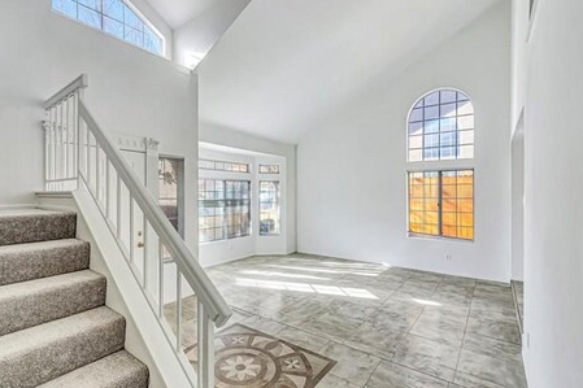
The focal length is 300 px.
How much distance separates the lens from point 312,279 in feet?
18.7

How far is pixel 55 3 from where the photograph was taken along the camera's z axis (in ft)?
9.80

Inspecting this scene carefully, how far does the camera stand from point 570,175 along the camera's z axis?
4.68 ft

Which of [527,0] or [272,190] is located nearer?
[527,0]

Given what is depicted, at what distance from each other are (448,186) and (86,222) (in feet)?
20.8

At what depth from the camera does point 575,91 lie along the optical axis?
1325 mm

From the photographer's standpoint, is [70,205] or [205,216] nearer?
[70,205]

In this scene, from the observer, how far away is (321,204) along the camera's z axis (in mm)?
7749

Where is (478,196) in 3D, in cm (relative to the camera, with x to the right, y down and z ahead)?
(333, 3, 601)

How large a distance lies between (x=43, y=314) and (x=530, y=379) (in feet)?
11.4

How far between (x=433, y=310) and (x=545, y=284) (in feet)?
8.89

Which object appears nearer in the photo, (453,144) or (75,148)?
(75,148)

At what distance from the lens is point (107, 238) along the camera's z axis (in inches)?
70.4

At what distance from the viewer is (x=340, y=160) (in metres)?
7.39

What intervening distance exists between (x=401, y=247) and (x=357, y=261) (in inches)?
40.2

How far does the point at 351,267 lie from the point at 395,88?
3.93 meters

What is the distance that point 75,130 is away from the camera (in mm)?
2121

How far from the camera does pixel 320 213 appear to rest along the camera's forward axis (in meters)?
7.76

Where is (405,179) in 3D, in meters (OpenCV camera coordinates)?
(2.31, -0.32, 6.69)

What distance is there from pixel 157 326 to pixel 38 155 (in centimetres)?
243

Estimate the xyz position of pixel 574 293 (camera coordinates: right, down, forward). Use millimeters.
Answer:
(1092, 388, 1359)

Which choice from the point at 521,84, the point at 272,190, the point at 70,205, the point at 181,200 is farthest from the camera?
the point at 272,190

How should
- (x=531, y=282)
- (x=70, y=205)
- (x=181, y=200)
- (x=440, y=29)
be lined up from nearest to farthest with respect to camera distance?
(x=70, y=205)
(x=531, y=282)
(x=181, y=200)
(x=440, y=29)
